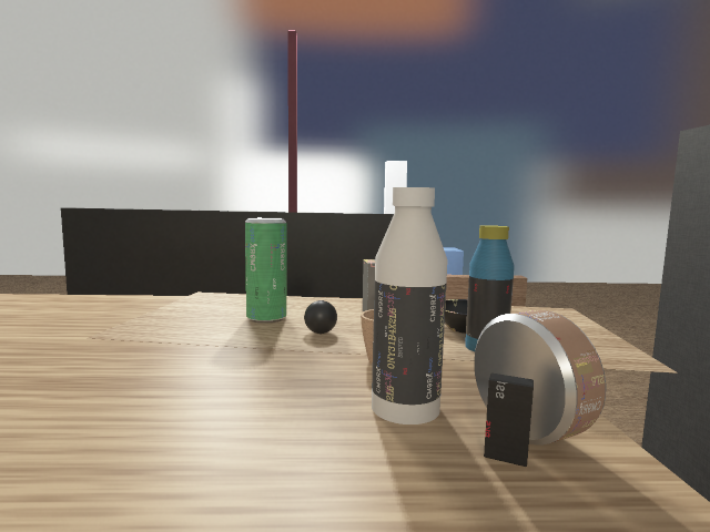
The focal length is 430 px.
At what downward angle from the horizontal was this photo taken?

8°

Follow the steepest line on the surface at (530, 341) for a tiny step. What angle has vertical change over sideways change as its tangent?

90°

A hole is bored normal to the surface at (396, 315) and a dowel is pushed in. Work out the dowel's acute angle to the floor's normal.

90°

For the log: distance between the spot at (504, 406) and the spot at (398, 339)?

79 mm

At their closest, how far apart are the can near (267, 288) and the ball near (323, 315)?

52 mm

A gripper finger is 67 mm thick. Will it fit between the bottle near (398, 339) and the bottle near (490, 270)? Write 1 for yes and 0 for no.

1

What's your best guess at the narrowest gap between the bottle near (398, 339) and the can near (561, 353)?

23 mm

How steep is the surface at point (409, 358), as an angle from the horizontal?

90°

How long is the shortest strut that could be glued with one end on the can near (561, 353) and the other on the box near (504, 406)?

7 mm

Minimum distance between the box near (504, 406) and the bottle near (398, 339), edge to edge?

45 mm

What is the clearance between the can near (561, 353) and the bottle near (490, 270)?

118 mm

